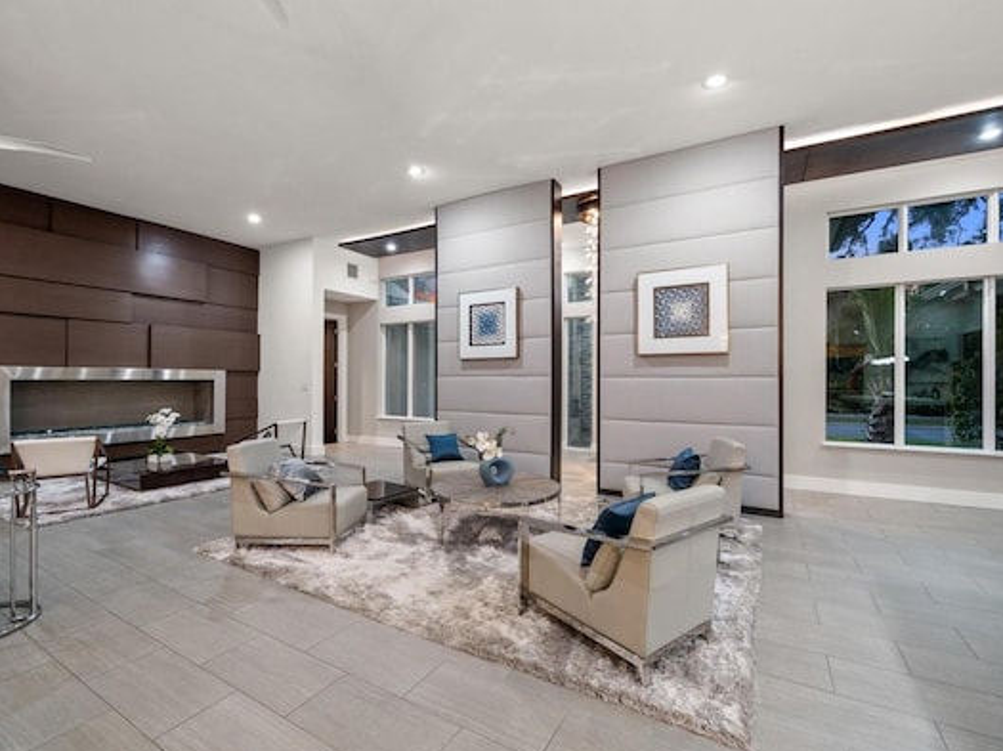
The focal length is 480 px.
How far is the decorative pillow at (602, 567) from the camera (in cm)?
220.1
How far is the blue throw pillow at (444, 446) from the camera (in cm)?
501.6
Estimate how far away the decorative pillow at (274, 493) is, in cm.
356.3
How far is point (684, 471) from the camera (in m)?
3.912
